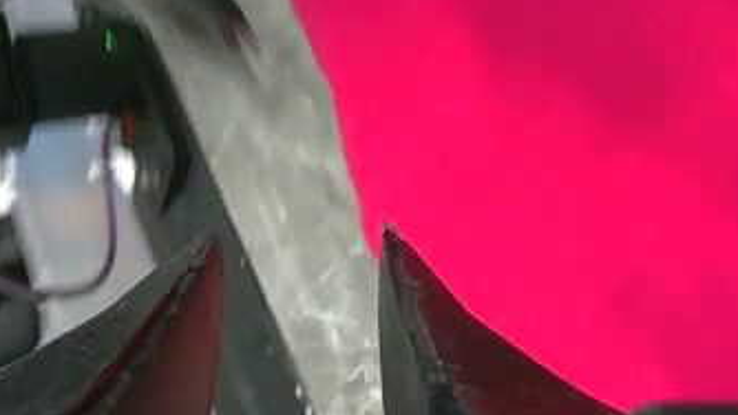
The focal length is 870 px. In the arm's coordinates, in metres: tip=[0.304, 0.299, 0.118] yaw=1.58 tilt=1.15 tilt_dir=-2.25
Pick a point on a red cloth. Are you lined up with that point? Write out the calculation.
Red cloth: at (668, 58)
Where the gripper would land, going straight down: (682, 175)
Error right in the picture ~ -0.007 m
Error up in the picture ~ 0.025 m
Picture right, in the arm's axes = (cos(yaw), sin(yaw)) = (cos(1.58), sin(1.58)) = (-0.009, 1.000)
Picture up, in the arm's axes = (-sin(yaw), cos(yaw)) = (-1.000, -0.009)
Move = error right * picture right + error up * picture up = -0.007 * (-0.009, 1.000) + 0.025 * (-1.000, -0.009) = (-0.025, -0.007) m
New position = tip + move = (0.304, 0.299) + (-0.025, -0.007) = (0.279, 0.292) m
Length of the move = sqrt((-0.025)**2 + (-0.007)**2) = 0.026 m
Lined up (within 0.02 m)? 0.026 >= 0.02, so no
